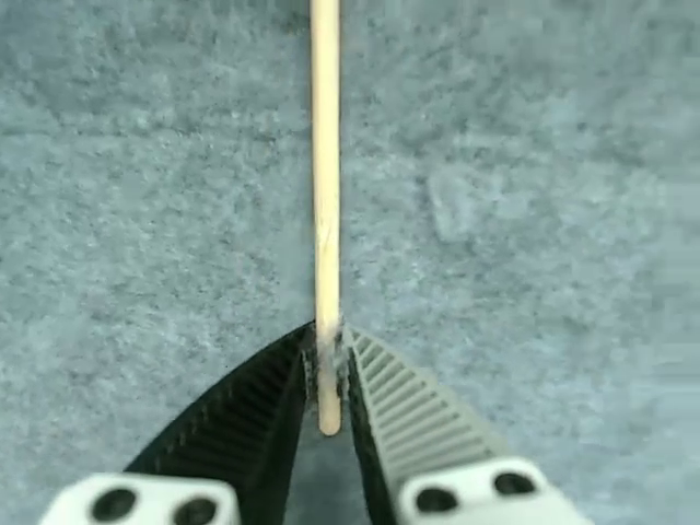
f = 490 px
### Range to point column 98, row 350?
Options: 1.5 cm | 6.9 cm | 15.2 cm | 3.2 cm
15.2 cm

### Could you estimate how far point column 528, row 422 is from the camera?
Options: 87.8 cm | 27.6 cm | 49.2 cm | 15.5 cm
15.5 cm

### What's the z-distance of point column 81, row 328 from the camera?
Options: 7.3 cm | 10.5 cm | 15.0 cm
15.0 cm

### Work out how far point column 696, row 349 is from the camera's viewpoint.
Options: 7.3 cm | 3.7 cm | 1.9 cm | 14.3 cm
14.3 cm

